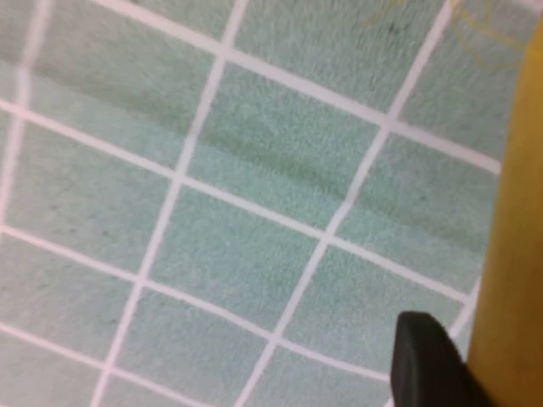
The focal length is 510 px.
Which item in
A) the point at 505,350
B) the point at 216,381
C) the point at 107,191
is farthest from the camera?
the point at 216,381

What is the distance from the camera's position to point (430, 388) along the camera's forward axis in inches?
3.26

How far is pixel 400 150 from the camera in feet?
0.47

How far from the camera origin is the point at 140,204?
155 millimetres

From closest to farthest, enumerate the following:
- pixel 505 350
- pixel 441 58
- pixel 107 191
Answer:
pixel 505 350, pixel 441 58, pixel 107 191

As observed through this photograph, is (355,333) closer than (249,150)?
No

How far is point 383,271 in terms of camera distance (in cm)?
15.8

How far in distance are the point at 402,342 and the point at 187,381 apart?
0.326ft

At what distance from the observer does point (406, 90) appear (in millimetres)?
136

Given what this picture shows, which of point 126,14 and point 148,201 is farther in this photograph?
point 148,201

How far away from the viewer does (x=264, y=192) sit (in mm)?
150

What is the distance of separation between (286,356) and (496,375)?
102 millimetres

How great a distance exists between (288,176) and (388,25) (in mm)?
47

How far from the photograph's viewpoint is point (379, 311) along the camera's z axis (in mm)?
164

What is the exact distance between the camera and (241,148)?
0.14 meters

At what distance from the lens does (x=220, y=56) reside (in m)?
0.14

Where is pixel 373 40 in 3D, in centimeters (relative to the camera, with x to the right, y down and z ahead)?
(2.6, -4.4, 13.1)

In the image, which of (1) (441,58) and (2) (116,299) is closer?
(1) (441,58)

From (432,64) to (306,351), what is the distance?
9.8cm

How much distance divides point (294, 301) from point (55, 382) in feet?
0.31

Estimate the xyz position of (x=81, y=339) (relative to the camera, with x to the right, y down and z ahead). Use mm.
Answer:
(-65, 43, 179)

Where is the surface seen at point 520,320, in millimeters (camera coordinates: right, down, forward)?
(37, 16, 77)

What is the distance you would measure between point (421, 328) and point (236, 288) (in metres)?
0.07
